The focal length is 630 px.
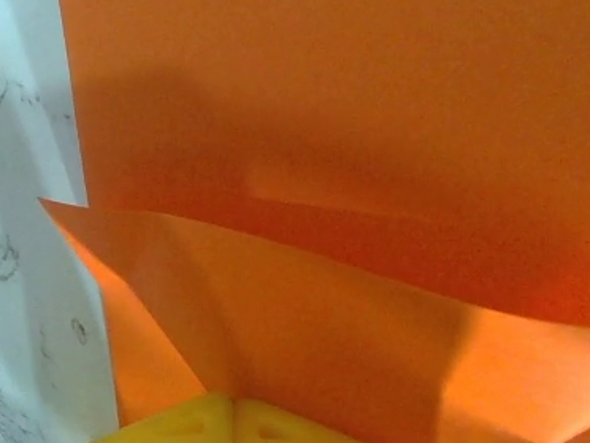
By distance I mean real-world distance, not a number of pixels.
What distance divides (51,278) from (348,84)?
0.08 meters

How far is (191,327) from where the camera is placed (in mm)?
94

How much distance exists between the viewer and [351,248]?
75 mm

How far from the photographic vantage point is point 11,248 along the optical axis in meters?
0.13

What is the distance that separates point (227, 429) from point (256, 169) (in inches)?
1.31

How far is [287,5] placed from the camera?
72 mm

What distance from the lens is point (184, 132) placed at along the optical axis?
0.09 m

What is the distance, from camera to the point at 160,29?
3.32 inches

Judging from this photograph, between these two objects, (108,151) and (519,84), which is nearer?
(519,84)

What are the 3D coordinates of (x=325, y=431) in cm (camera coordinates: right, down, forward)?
(0.4, 2.6, 8.0)

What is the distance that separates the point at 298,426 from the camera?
3.21 inches

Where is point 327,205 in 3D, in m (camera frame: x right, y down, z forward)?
(0.004, -0.002, 0.075)

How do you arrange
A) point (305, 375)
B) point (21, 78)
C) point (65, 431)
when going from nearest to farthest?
point (305, 375) → point (21, 78) → point (65, 431)

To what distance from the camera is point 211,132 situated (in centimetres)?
8.3

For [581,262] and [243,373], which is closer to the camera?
[581,262]

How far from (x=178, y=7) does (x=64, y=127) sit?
3.6 cm

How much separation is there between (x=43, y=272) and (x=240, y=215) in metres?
0.06

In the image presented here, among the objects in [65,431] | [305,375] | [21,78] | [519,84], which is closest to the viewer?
[519,84]

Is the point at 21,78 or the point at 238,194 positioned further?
the point at 21,78

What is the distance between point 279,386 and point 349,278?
21mm

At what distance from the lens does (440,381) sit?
0.07m

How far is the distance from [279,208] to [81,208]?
0.131ft

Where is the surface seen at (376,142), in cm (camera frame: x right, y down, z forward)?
(0.9, -0.9, 6.9)
